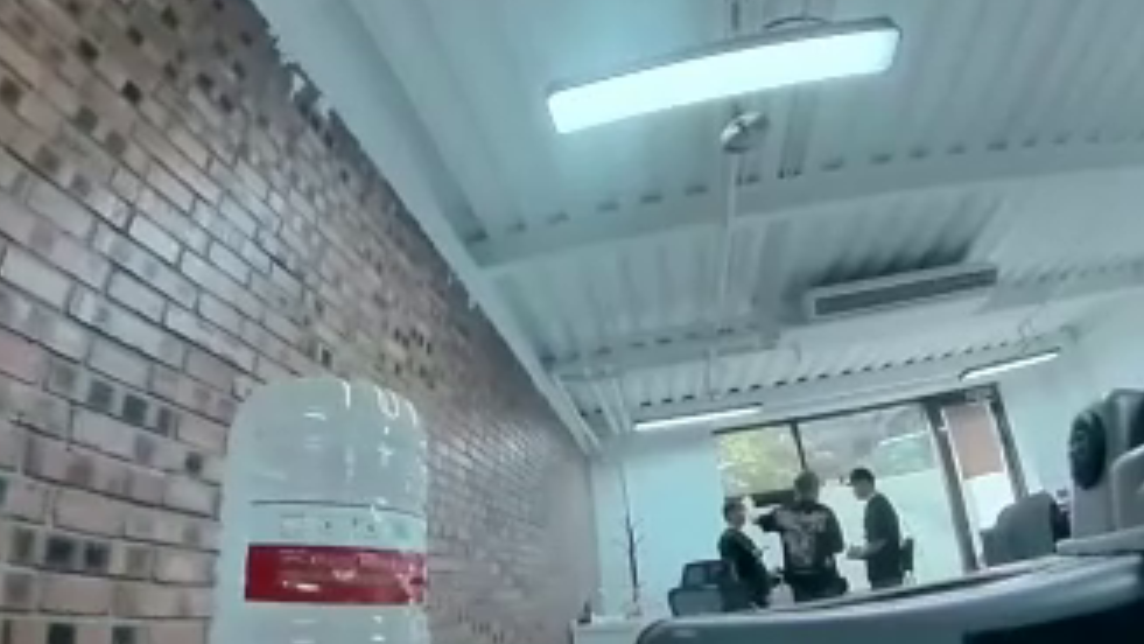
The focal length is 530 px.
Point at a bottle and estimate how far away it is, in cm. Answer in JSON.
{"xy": [330, 540], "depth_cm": 48.2}
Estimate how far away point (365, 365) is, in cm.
146.5
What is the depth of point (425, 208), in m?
2.06
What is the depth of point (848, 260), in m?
3.10
